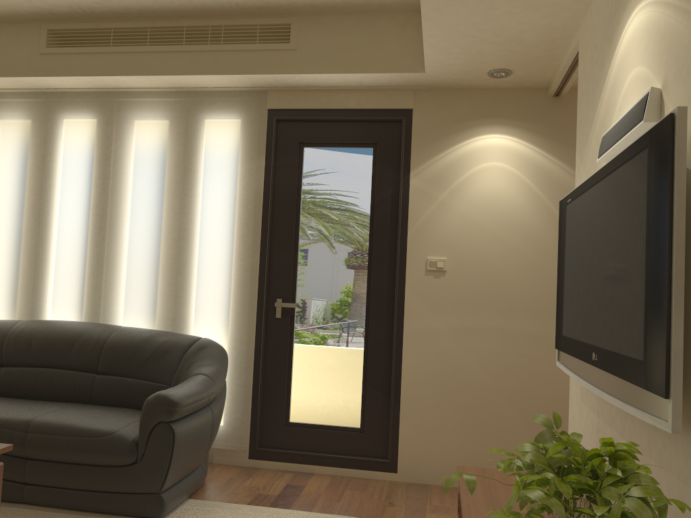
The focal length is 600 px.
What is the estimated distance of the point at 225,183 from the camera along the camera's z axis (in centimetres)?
419

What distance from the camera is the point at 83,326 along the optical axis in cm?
398

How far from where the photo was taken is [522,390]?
3.81m

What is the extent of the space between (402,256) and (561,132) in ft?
4.27

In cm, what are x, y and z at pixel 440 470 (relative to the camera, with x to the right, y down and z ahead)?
(61, 136, 386)

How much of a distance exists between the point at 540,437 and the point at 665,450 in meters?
0.58

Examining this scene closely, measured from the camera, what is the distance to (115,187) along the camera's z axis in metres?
4.32

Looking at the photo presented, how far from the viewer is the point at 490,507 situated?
208 cm

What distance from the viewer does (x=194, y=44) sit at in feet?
13.8

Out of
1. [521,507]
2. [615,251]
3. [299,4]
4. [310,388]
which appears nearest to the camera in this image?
[521,507]

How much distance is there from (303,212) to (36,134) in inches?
83.1

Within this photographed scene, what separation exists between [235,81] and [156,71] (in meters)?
0.53

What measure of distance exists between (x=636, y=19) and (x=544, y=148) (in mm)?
1806

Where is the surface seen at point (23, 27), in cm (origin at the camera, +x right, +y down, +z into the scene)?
(-225, -162, 419)

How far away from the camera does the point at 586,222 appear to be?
7.29 ft

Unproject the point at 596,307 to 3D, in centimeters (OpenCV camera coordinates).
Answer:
(85, 17, 202)

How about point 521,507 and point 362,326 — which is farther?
point 362,326

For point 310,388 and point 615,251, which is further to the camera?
point 310,388

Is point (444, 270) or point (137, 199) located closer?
point (444, 270)

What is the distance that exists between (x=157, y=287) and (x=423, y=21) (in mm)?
2520

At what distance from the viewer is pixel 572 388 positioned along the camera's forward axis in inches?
112

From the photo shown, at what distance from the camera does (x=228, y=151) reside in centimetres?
420

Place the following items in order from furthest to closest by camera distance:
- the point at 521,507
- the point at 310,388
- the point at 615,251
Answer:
1. the point at 310,388
2. the point at 615,251
3. the point at 521,507
